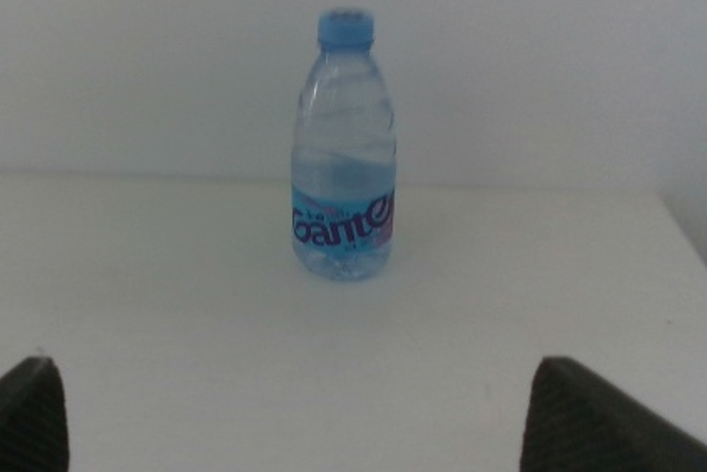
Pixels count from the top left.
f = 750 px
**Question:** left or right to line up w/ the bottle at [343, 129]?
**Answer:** Right.

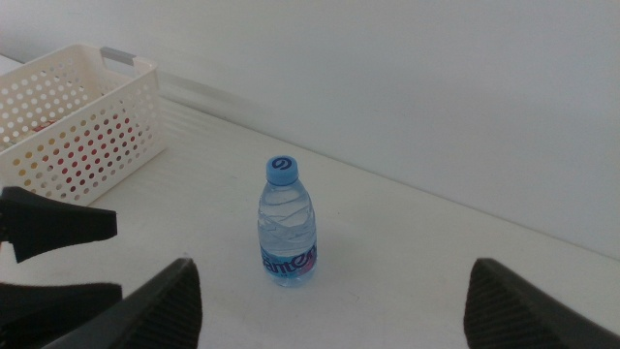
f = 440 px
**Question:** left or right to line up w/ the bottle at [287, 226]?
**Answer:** Left.

